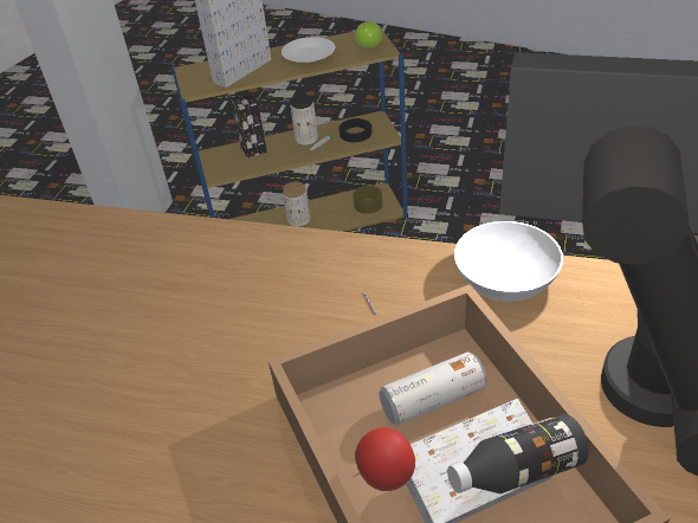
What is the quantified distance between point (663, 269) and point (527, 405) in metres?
0.275

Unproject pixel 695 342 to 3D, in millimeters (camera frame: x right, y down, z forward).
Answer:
(372, 87, 798)

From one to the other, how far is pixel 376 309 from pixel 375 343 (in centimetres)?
11.7

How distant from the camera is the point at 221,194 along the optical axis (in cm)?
286.2

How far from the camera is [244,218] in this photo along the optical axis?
272.5 centimetres

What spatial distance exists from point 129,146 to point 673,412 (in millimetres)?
2059

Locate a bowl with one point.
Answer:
(508, 259)

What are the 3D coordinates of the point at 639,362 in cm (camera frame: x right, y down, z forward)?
(36.0, 12.5, 91.9)

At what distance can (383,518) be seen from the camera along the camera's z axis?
2.822ft

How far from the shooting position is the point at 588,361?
1.016 metres

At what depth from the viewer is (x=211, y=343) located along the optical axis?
3.592 ft

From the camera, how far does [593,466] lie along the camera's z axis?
0.849 m

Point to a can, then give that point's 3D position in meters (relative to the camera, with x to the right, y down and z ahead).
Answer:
(432, 388), at (0.105, 0.161, 0.937)

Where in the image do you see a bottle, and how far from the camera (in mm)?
(522, 456), 787 mm

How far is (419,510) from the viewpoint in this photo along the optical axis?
0.852m

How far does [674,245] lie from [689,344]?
0.121 meters

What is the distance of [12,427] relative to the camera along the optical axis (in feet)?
3.300
